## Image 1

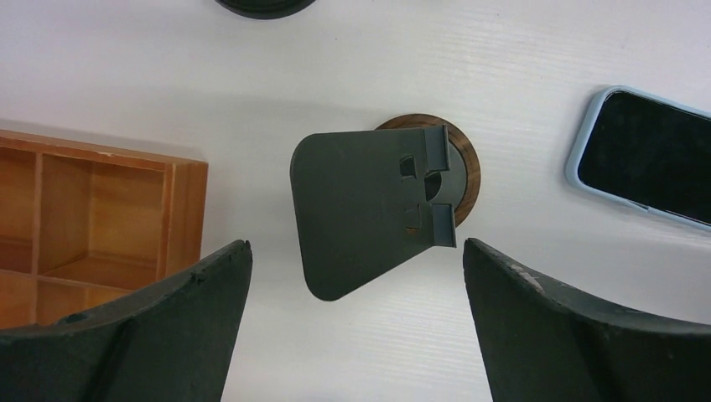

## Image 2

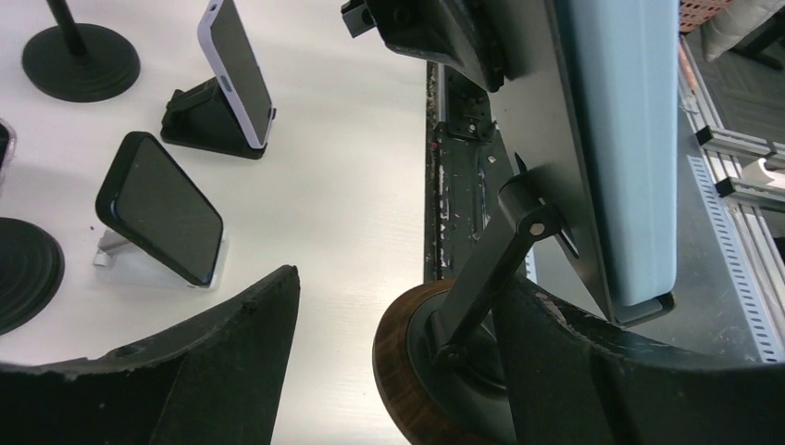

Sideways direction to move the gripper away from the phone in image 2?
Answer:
Right
